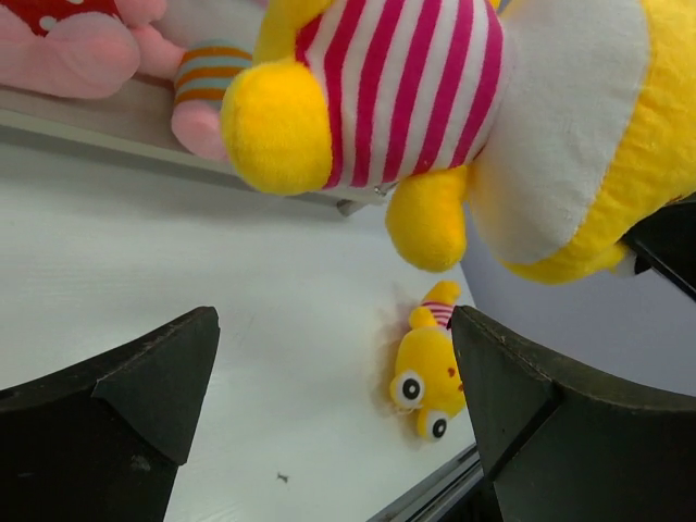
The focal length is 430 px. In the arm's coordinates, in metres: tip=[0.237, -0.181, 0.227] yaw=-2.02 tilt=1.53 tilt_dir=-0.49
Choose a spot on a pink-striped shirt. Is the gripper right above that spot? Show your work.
Pink-striped shirt: at (407, 70)
Where the gripper would land: (98, 431)
Offset right in the picture ≈ -0.030 m, ignoring height (the point only appears right of the landing spot because of the viewpoint)
Offset up in the picture ≈ 0.046 m
Picture right, in the arm's axes = (cos(yaw), sin(yaw)) = (cos(-2.02), sin(-2.02)) = (-0.434, -0.901)
Picture up, in the arm's axes = (-sin(yaw), cos(yaw)) = (0.901, -0.434)
Move = offset right × picture right + offset up × picture up = -0.030 × (-0.434, -0.901) + 0.046 × (0.901, -0.434) = (0.054, 0.007) m
Target = tip + move = (0.237, -0.181) + (0.054, 0.007) = (0.291, -0.174) m
Length of the move = √(0.054² + 0.007²) = 0.054 m
Lined up (within 0.02 m)? 0.054 ≥ 0.02, so no
